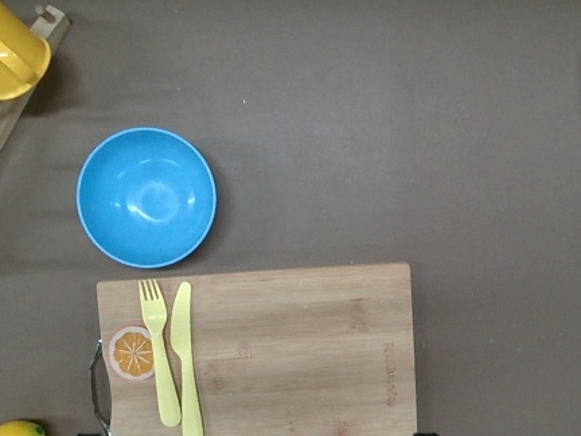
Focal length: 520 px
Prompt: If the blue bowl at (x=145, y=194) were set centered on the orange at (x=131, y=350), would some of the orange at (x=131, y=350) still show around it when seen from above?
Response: no

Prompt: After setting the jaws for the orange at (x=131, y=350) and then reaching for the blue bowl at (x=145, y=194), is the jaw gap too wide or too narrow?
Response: too narrow

